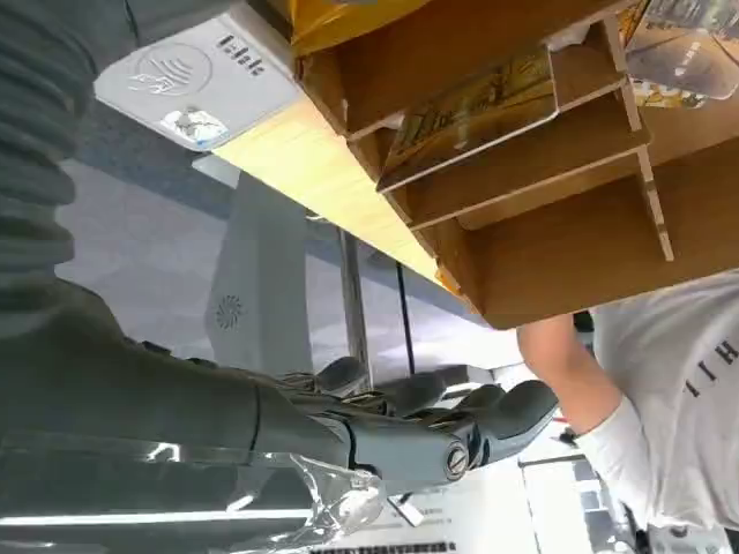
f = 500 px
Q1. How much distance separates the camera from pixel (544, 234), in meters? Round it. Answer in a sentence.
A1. The camera is separated from pixel (544, 234) by 0.26 metres.

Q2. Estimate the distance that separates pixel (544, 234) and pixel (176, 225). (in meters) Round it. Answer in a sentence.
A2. distance from pixel (544, 234) to pixel (176, 225) is roughly 1.91 metres

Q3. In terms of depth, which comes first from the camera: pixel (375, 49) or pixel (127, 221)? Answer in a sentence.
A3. In the depth comparison of pixel (375, 49) and pixel (127, 221), the closer one is pixel (375, 49).

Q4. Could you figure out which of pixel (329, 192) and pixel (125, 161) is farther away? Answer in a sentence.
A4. Between pixel (125, 161) and pixel (329, 192), the one that lies farther from the camera is pixel (125, 161).

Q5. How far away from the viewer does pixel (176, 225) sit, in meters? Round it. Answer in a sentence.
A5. The camera sees pixel (176, 225) at a depth of 1.97 metres.

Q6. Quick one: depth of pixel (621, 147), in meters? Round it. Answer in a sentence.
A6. Looking through the camera, pixel (621, 147) is about 0.18 metres away.

